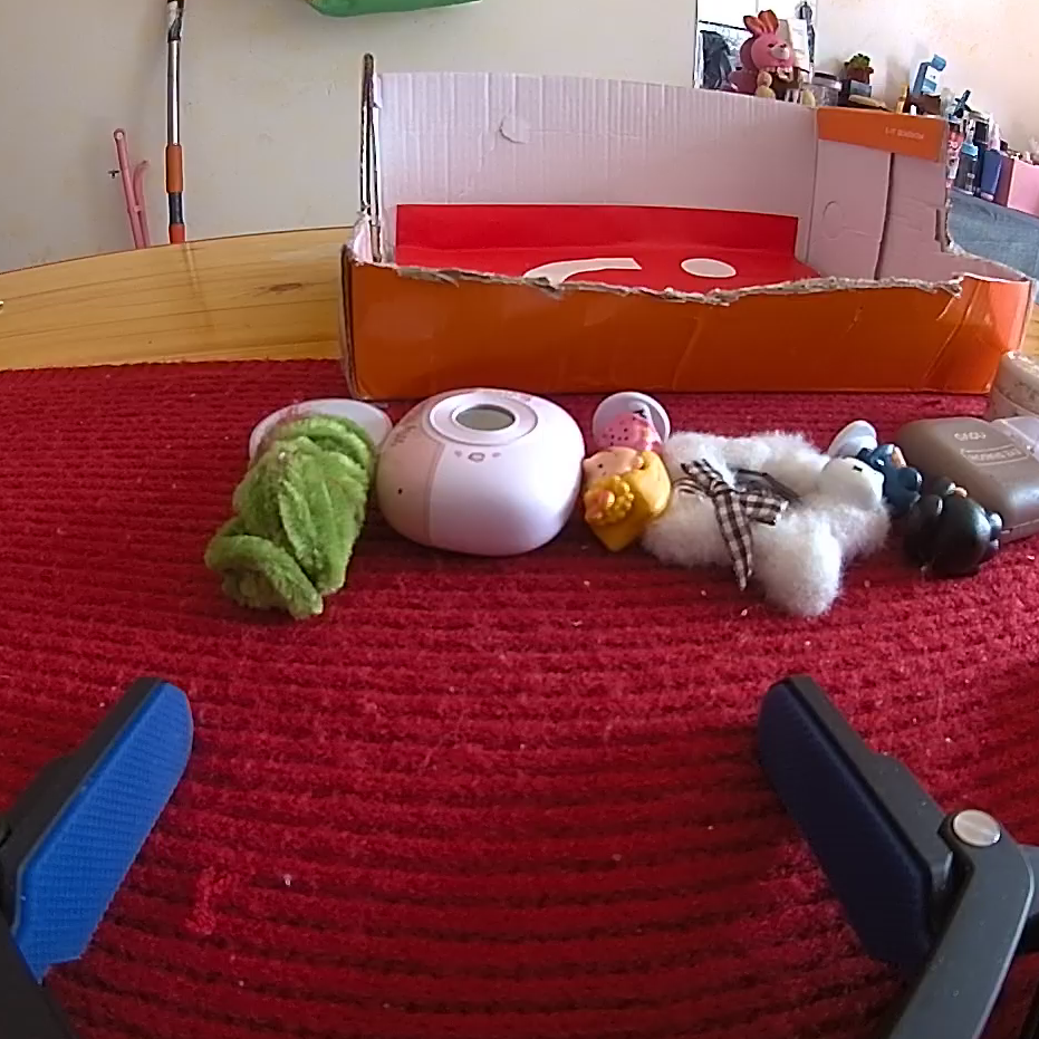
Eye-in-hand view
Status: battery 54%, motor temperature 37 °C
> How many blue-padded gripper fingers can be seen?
There are two blue-padded gripper fingers.
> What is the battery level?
54%
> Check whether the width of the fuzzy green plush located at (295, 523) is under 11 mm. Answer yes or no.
no
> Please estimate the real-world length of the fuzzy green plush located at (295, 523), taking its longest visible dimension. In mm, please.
44
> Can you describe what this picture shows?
A row of small toys and rounded plastic items lies on a red ribbed cloth in front of a torn-edged orange cardboard box, with two blue-padded gripper fingers in the foreground.
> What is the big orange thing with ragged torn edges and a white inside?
A cardboard box
